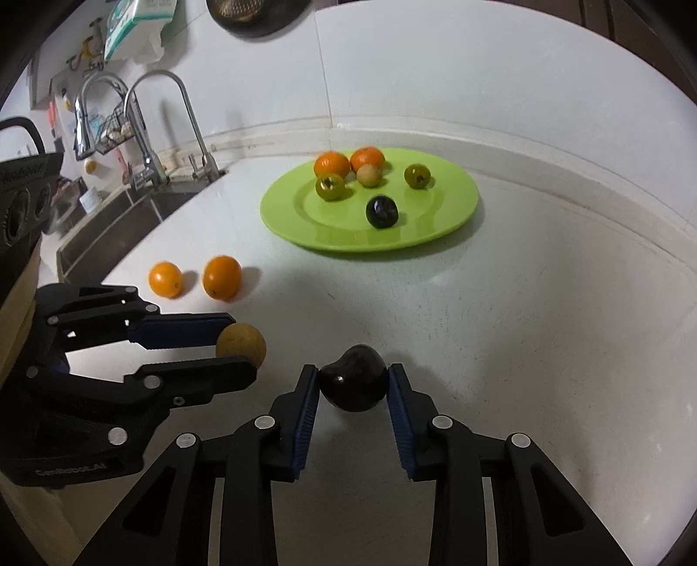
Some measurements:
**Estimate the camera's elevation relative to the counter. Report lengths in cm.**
It's 13.8 cm up.

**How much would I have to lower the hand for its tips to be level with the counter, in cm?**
The tips are 1.6 cm up.

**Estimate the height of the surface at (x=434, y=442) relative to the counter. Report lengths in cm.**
It's 5.2 cm up.

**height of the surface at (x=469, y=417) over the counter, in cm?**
It's 0.0 cm up.

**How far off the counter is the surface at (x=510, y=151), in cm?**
It's 4.3 cm up.

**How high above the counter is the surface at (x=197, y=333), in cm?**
It's 4.2 cm up.

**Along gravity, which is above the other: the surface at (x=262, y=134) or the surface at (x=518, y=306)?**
It's the surface at (x=262, y=134).

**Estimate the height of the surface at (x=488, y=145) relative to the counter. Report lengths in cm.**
Its height is 4.2 cm.

